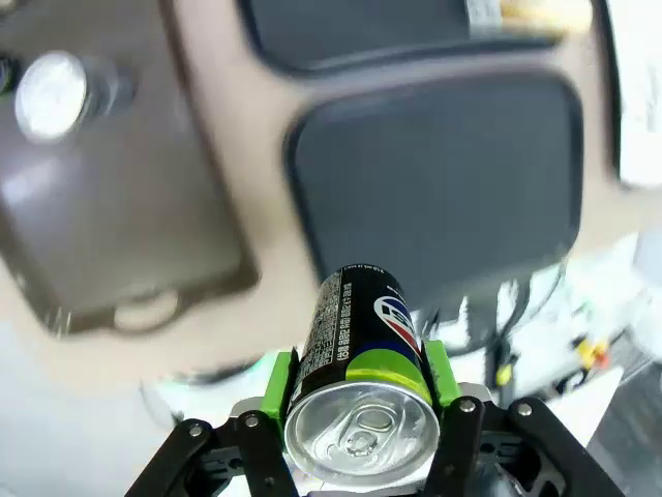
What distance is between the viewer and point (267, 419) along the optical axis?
4.19 inches

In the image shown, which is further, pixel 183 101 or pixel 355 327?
pixel 183 101

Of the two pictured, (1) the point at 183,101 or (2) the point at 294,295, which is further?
(2) the point at 294,295

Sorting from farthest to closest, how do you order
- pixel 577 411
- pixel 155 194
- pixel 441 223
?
pixel 577 411 > pixel 441 223 > pixel 155 194

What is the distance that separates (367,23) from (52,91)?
254mm

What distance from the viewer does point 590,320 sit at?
67.9cm

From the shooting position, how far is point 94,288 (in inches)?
14.11

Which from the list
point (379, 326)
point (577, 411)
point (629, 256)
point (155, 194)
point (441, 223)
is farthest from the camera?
point (577, 411)

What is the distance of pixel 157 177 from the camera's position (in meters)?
0.318

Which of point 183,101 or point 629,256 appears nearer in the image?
point 183,101

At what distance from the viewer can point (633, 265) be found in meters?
0.649

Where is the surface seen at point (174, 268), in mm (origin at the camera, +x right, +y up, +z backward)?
(-161, -15, -363)

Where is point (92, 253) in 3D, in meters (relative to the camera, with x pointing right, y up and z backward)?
(-0.250, 0.001, -0.339)

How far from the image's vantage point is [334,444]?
0.111m

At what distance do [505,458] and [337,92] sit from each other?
0.302 meters

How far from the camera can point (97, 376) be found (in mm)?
422

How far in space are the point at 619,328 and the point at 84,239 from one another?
37.37 inches

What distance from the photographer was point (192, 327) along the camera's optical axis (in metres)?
0.406

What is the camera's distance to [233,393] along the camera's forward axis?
602mm

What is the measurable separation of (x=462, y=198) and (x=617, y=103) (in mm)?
247

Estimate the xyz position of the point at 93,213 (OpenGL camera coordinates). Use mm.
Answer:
(-236, 40, -320)

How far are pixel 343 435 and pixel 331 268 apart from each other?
0.286 m

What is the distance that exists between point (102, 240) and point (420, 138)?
334 mm
